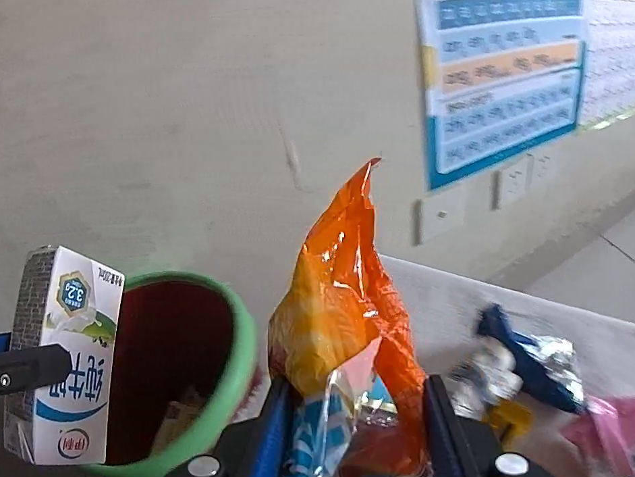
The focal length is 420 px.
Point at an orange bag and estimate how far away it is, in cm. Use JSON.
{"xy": [343, 302], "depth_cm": 12.4}
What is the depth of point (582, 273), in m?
0.976
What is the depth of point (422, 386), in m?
0.118
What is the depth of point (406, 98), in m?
0.494
